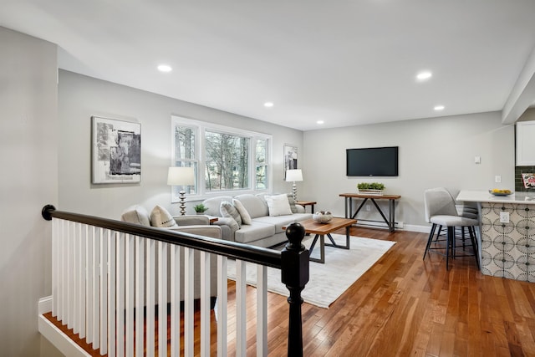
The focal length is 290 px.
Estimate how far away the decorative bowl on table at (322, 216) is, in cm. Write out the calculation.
Endpoints: (312, 216), (332, 217)
Real size ≈ 30.8 cm
Apparent size = √((332 - 312)² + (217 - 216)²) = 20 px
Distance from the camera = focal length × real size / apparent size = 290 × 30.8 / 20 = 446.6 cm
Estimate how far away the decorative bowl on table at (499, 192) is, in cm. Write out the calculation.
Endpoints: (488, 192), (512, 192)
Real size ≈ 31.3 cm
Apparent size = 512 - 488 = 24 px
Distance from the camera = focal length × real size / apparent size = 290 × 31.3 / 24 = 378.2 cm
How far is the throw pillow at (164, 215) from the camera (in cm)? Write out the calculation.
Endpoints: (150, 223), (176, 223)
Real size ≈ 24.4 cm
Apparent size = 176 - 150 = 26 px
Distance from the camera = focal length × real size / apparent size = 290 × 24.4 / 26 = 272.2 cm
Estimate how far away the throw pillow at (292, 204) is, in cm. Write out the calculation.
Endpoints: (289, 193), (295, 213)
Real size ≈ 40.3 cm
Apparent size = √((295 - 289)² + (213 - 193)²) = 21 px
Distance from the camera = focal length × real size / apparent size = 290 × 40.3 / 21 = 556.5 cm
